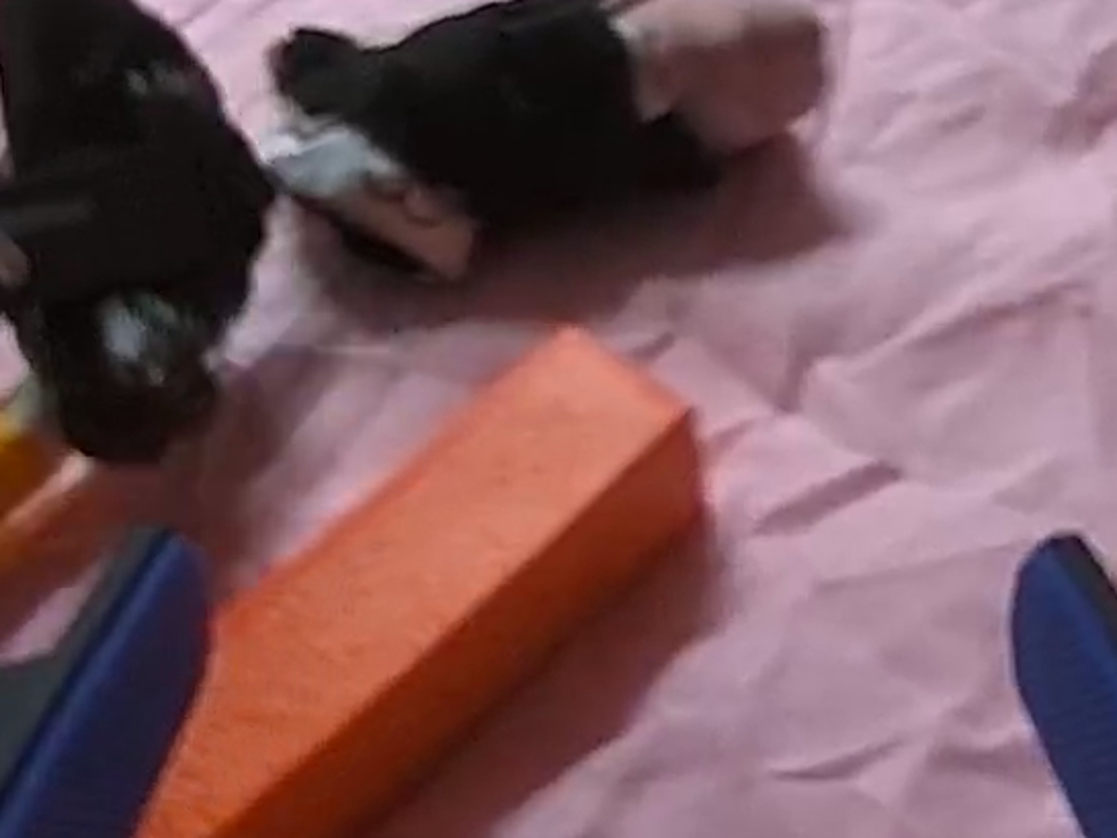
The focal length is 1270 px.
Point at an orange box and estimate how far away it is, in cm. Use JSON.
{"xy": [376, 646], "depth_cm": 13.8}
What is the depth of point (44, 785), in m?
0.076
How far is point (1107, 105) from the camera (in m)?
0.211
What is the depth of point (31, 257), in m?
0.152
